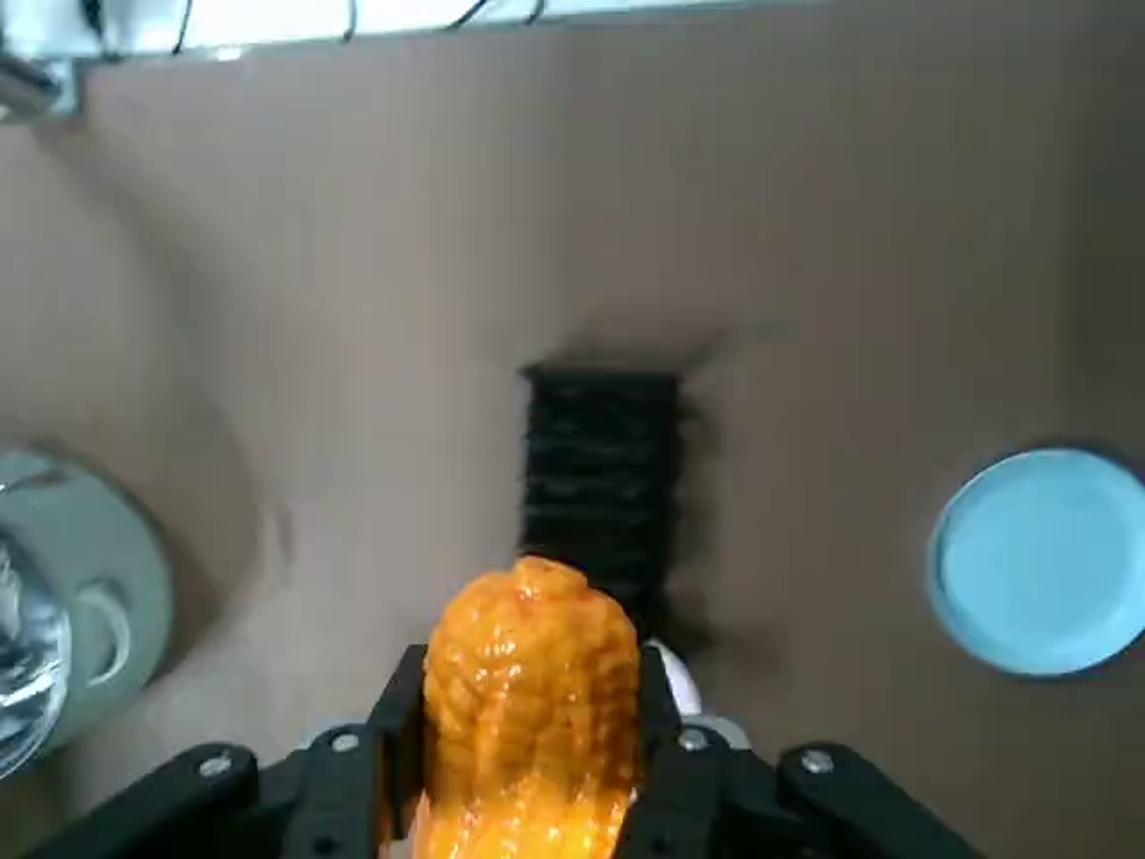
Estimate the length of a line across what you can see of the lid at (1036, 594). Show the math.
Real size ~ 18.6 cm
Endpoints: (1036, 450), (1036, 673)
Size in the image = 673 - 450 = 223 px
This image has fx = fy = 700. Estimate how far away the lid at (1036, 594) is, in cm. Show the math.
Depth = focal length * real size / size in the image = 700 * 18.6 / 223 = 58.4 cm
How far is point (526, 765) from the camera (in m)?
0.12
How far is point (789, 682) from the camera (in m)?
0.60
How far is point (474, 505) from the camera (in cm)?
60.6
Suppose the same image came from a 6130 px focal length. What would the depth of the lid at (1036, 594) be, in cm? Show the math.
Depth = focal length * real size / size in the image = 6130 * 18.6 / 223 = 511.3 cm
